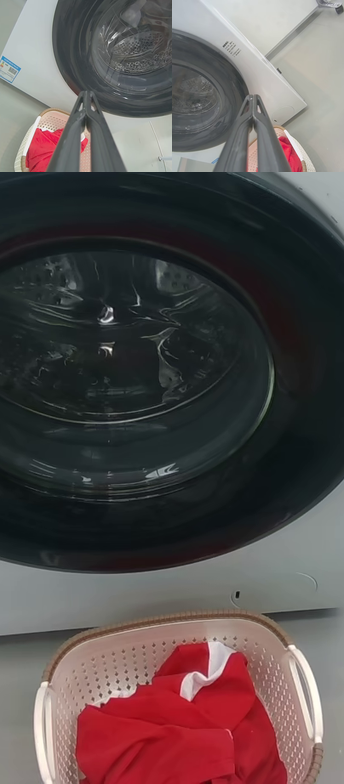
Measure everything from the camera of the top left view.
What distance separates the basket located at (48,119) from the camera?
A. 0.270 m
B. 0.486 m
B
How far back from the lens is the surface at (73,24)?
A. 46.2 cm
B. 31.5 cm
B
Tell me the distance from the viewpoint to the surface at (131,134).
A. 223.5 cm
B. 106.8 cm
B
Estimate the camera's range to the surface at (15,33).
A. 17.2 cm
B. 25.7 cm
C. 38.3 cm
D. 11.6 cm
C
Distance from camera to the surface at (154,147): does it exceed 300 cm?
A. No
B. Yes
A
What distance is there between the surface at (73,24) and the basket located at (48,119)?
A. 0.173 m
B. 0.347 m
B
